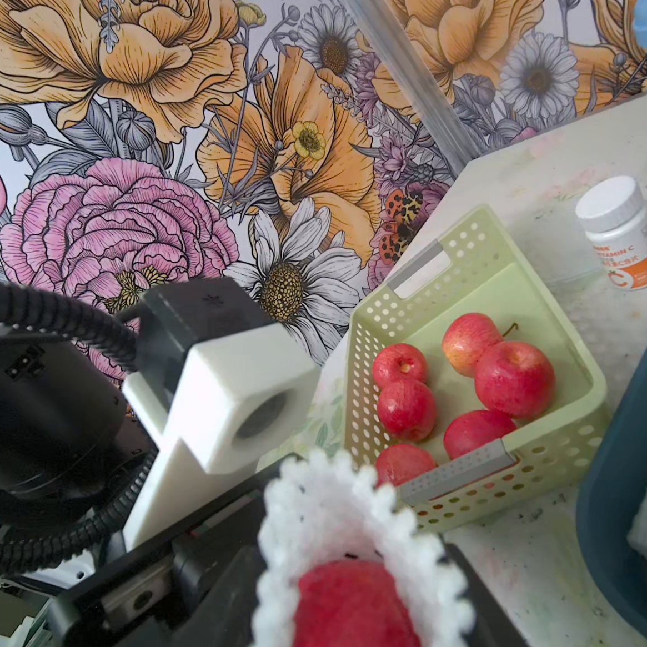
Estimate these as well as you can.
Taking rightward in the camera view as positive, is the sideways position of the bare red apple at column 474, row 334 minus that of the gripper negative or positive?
Positive
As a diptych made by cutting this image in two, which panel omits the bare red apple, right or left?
Left
